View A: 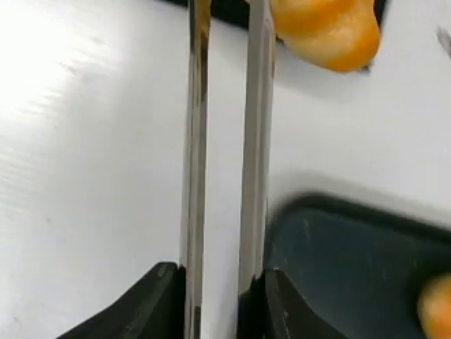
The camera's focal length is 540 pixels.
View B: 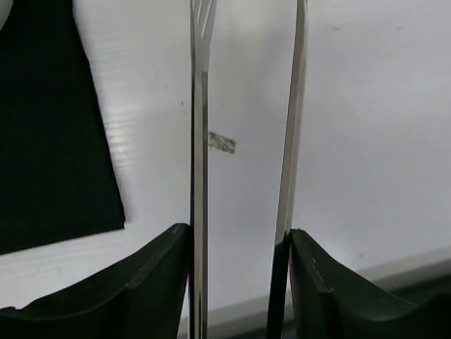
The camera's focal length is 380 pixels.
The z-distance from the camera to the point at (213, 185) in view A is 39 centimeters.
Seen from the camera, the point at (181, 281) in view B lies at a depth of 14 centimeters.
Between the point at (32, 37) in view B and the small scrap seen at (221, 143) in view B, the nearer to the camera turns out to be the point at (32, 37) in view B.
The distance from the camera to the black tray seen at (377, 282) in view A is 43 centimeters.
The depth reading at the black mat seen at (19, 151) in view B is 23 centimeters.
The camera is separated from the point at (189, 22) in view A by 36 centimeters.
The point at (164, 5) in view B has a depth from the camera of 24 centimeters.
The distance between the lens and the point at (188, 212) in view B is 26 centimeters.
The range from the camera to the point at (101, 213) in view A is 37 centimeters.
